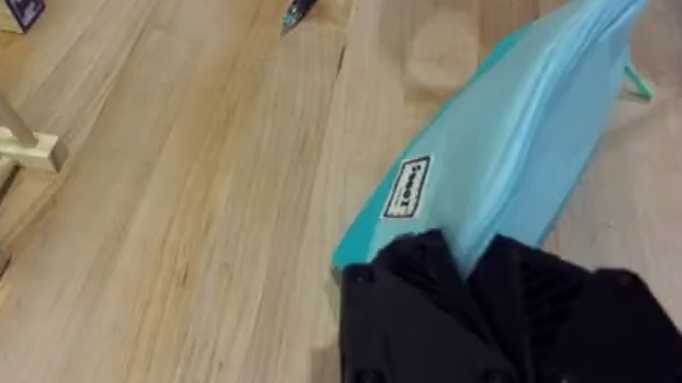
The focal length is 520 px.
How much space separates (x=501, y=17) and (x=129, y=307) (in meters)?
0.311

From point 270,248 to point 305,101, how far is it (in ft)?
0.341

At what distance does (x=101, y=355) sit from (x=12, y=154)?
123 mm

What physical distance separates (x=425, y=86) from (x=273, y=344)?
190 mm

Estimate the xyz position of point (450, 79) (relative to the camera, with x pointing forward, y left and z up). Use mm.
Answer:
(345, -71, 73)

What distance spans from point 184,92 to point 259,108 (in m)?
0.048

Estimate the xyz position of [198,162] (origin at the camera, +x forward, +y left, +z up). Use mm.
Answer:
(299, 82, 16)

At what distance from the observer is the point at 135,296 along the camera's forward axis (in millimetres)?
255

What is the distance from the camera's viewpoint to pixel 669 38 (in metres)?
0.378

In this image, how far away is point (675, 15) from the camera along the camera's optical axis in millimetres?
392

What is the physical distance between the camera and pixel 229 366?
0.239 meters

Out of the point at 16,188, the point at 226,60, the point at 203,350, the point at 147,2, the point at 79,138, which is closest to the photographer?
the point at 203,350

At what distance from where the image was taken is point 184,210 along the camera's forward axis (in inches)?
11.11

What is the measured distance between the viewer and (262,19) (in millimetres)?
367

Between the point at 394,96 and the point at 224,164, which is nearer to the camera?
the point at 224,164

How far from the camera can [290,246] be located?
27.4 cm

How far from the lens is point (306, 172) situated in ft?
0.983

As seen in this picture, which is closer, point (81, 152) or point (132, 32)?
point (81, 152)

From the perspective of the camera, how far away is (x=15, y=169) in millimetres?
289

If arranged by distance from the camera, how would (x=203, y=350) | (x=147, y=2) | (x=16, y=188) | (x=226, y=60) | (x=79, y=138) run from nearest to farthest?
(x=203, y=350) < (x=16, y=188) < (x=79, y=138) < (x=226, y=60) < (x=147, y=2)

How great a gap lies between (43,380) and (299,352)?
0.378ft

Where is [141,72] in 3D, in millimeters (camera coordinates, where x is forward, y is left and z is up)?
(335, 128, 76)

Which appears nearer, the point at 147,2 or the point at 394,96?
the point at 394,96
